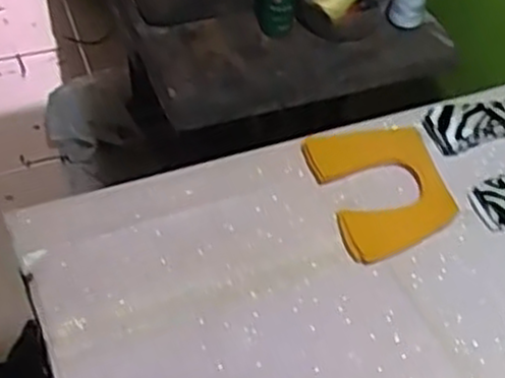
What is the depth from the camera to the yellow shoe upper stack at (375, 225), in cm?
80.8
